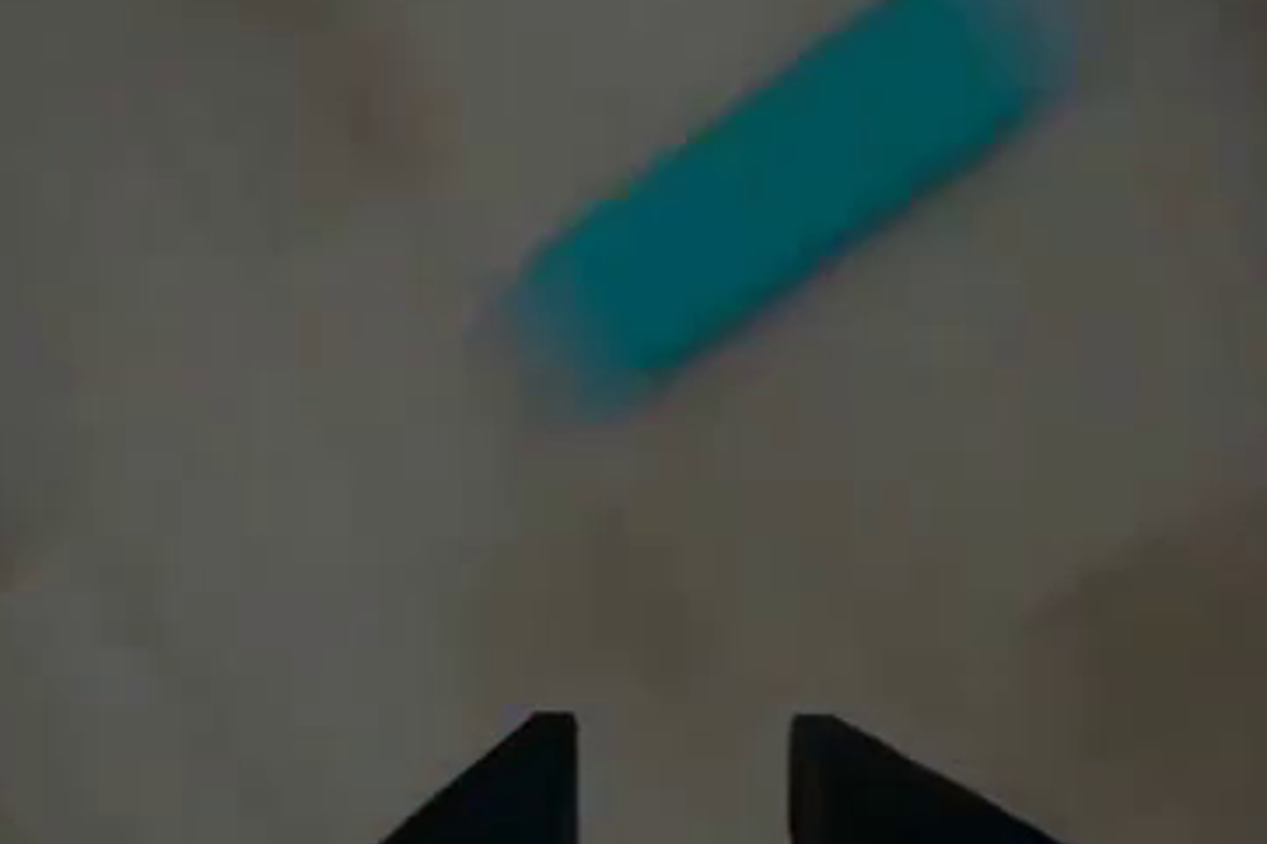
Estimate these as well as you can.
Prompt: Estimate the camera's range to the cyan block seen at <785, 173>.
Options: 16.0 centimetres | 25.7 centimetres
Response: 16.0 centimetres

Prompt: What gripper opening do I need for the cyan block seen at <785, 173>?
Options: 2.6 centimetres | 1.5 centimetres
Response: 2.6 centimetres

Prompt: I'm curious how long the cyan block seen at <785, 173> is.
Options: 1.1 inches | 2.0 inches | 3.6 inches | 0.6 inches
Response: 3.6 inches

